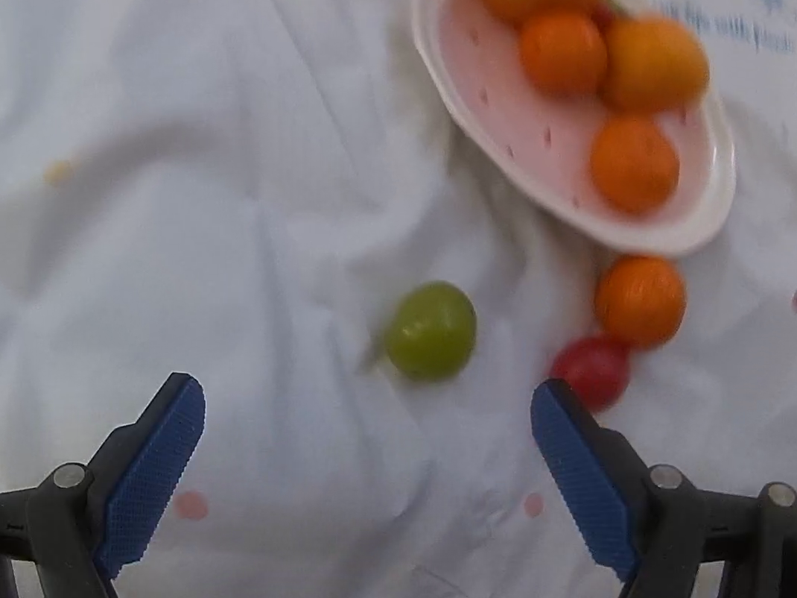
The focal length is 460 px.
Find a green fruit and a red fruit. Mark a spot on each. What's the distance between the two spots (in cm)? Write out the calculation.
Green fruit: at (431, 329), depth: about 14.5 cm
Red fruit: at (593, 369), depth: about 15.8 cm
Difference across the image: about 7.0 cm
Depth difference = 15.8 - 14.5 = 1.3 cm
Total distance = sqrt(difference across the image^2 + depth difference^2) = sqrt(7.0^2 + 1.3^2) = 7.1 cm
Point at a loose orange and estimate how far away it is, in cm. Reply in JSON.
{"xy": [640, 300], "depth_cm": 15.6}
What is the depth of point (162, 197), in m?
0.152
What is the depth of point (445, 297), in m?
0.150
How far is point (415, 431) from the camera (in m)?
0.150
